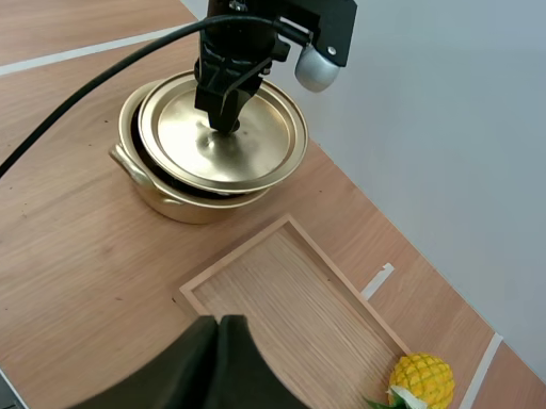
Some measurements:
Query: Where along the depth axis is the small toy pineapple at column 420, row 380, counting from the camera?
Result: 37.3 cm.
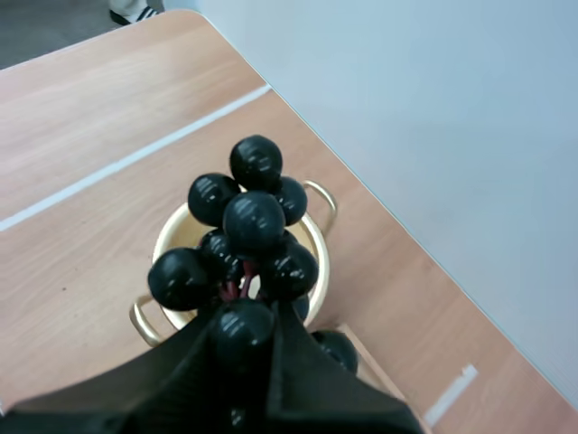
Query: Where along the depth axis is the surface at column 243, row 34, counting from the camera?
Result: 50.3 cm.
